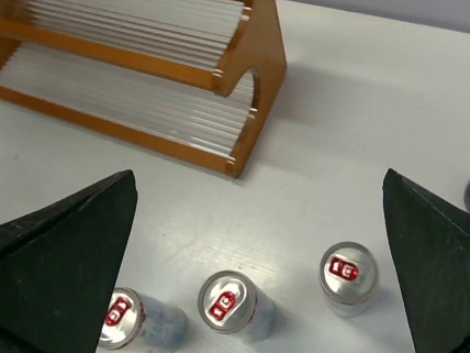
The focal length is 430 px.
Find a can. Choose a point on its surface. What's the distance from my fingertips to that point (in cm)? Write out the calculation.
Where the fingertips would meet: at (256, 181), depth ≈ 14.9 cm
Can: at (233, 306), depth ≈ 36.7 cm
Ahead = object depth − fingertip depth = 36.7 − 14.9 = 21.8 cm
Right of the fingertips ≈ -2.8 cm
Down from the fingertips ≈ 13.3 cm
Distance = √(ahead² + right² + down²) = √(21.8² + (-2.8)² + 13.3²) = 25.7 cm
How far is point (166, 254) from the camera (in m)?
0.53
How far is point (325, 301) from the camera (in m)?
0.48
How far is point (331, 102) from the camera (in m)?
0.60
